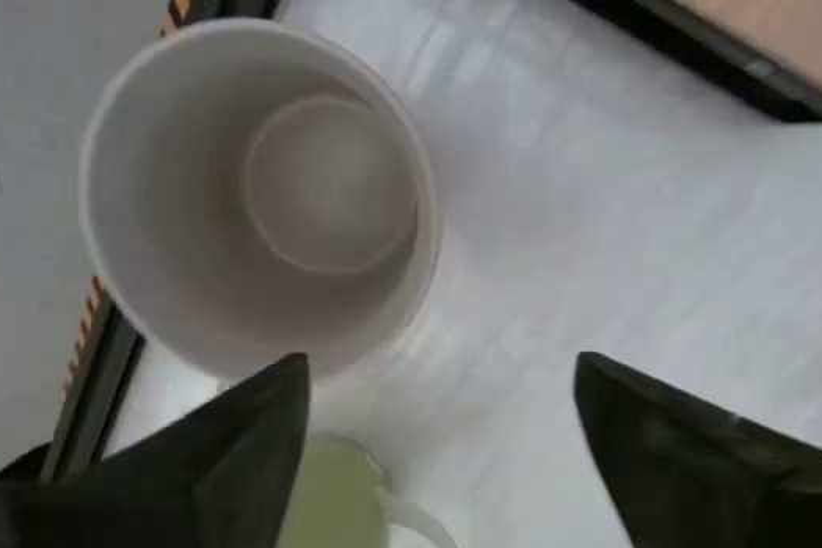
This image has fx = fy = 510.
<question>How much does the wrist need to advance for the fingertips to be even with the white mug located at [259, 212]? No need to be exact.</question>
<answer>13 cm</answer>
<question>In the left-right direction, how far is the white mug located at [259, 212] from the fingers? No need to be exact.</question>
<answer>Left 8 cm</answer>
